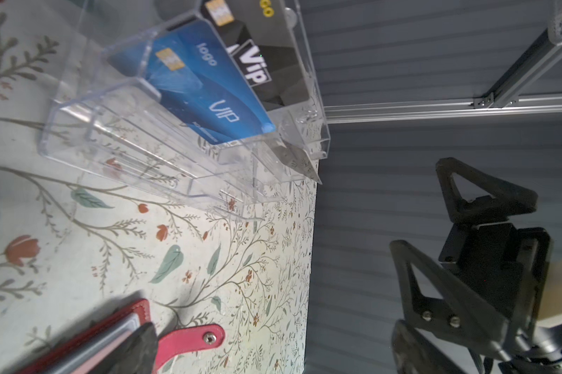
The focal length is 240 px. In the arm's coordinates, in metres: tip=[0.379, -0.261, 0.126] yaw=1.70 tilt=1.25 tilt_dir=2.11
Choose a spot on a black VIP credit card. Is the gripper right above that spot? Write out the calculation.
Black VIP credit card: at (246, 12)
Spot straight below the gripper: (90, 290)
Offset right in the image ≈ 0.019 m
Offset up in the image ≈ 0.130 m
Image right, in the arm's axes = (cos(yaw), sin(yaw)) = (cos(1.70), sin(1.70)) = (-0.129, 0.992)
Image up, in the arm's axes = (-sin(yaw), cos(yaw)) = (-0.992, -0.129)
Move = offset right * image right + offset up * image up = 0.019 * (-0.129, 0.992) + 0.130 * (-0.992, -0.129) = (-0.131, 0.002) m
Goal = tip + move = (0.379, -0.261) + (-0.131, 0.002) = (0.248, -0.259) m
Length of the move = sqrt((-0.131)^2 + 0.002^2) = 0.131 m
Lined up (within 0.02 m)? 0.131 >= 0.02, so no
